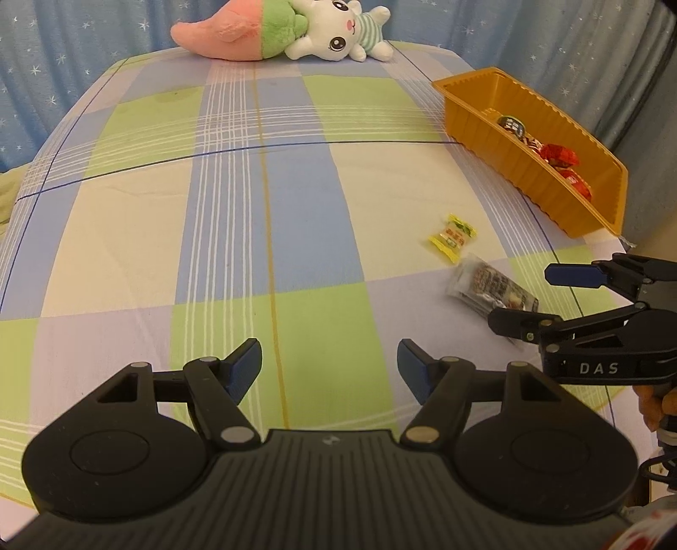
The spot at [348, 429] is how far from the camera? 18.5 cm.
the depth at the spot at [75, 165]? 28.8 cm.
Depth-wise, which is further back, the spot at [246, 141] or the spot at [117, 315]? The spot at [246, 141].
Distance of the spot at [75, 165] relative to the spot at [407, 104]? 45.7 cm.
distance camera the spot at [337, 359] 20.9 cm.
How far off is the spot at [389, 275] from whoever took this picture? 24.8 cm.
I'd like the distance from the camera to the spot at [407, 104]. 39.3 cm.
Please estimate how far the spot at [337, 359] lies from the spot at [348, 429]. 4.9 cm.
